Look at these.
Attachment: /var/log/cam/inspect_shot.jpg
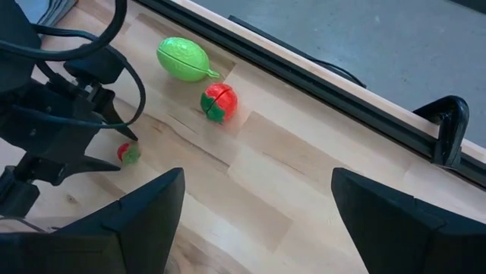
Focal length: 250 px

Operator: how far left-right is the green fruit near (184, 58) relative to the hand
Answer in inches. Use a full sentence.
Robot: The lateral shift required before the jaws line up with the green fruit near (184, 58) is 3.1 inches left.
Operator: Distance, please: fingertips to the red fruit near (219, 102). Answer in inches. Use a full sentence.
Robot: The Euclidean distance from the gripper fingertips to the red fruit near (219, 102) is 7.3 inches.
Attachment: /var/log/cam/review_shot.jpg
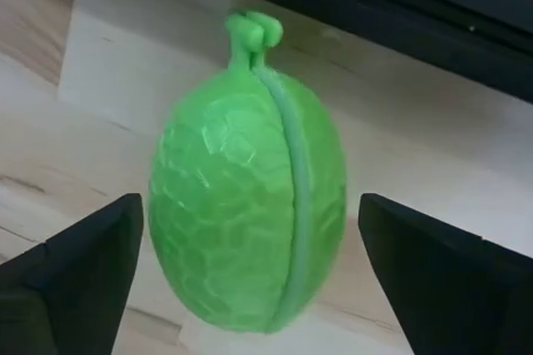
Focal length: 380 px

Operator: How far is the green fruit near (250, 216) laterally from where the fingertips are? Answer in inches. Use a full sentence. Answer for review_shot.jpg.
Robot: The side offset from the fingertips to the green fruit near (250, 216) works out to 0.2 inches left.
